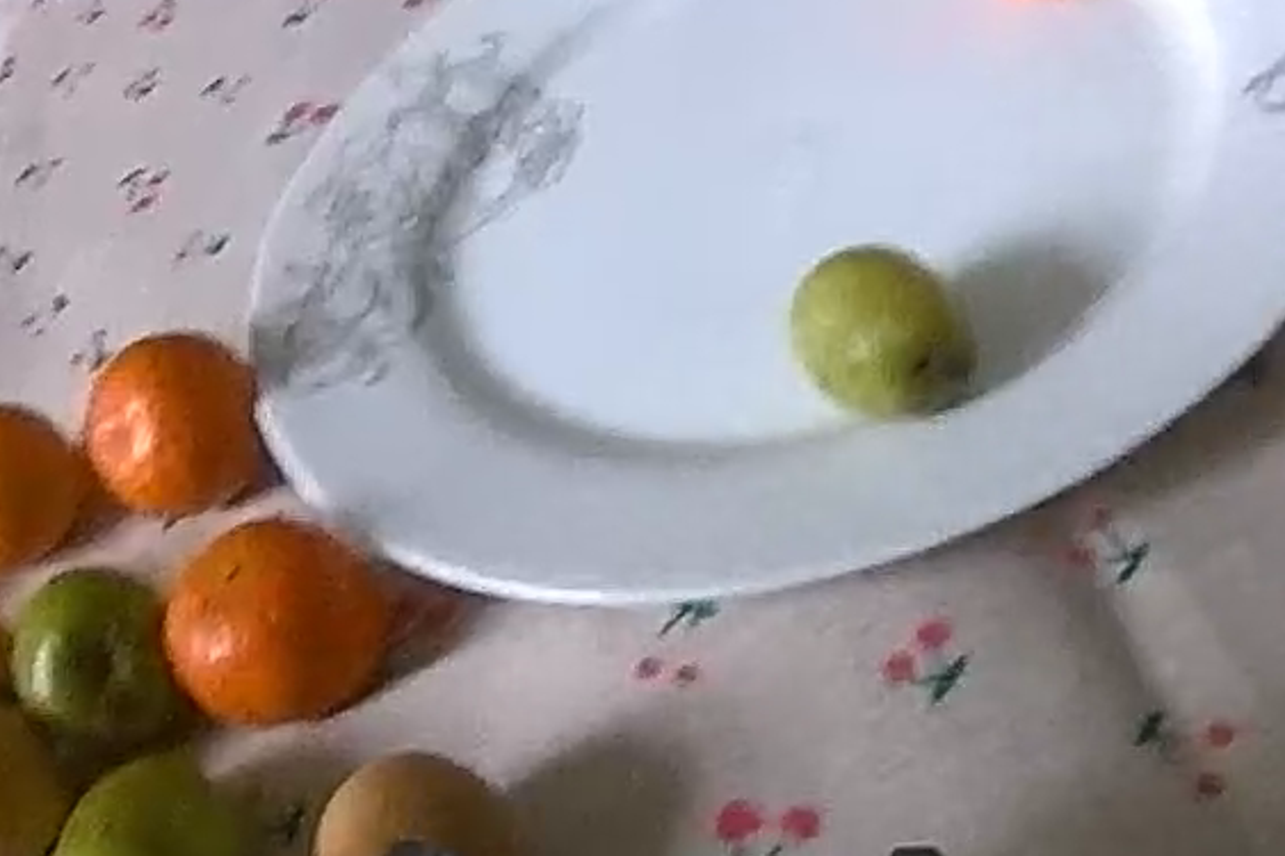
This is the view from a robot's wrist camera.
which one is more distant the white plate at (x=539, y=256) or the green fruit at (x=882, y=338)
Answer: The white plate.
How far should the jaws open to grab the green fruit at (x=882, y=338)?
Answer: 2.6 cm.
